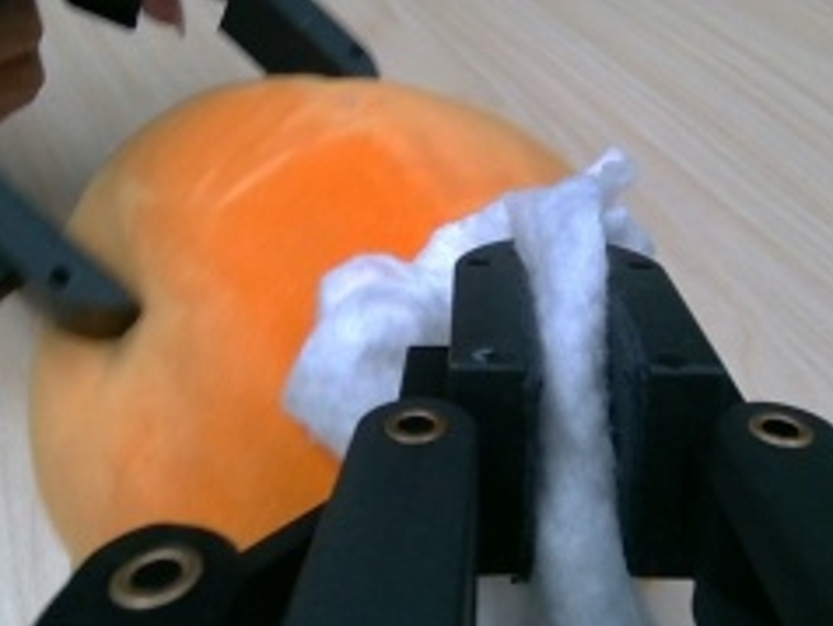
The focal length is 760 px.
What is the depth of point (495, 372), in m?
0.072
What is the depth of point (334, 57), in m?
0.159
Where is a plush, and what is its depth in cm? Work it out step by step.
Position in the image: (299, 173)
Edge pixels: (60, 537), (400, 84)
Apparent size = sqrt((400 - 60)^2 + (537 - 84)^2) = 566 px
Physical size ≈ 8.9 cm
Distance from the camera = focal length * physical size / apparent size = 760 * 8.9 / 566 = 12.0 cm
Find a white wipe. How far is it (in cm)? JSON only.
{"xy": [582, 624], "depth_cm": 7.3}
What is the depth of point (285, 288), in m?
0.105
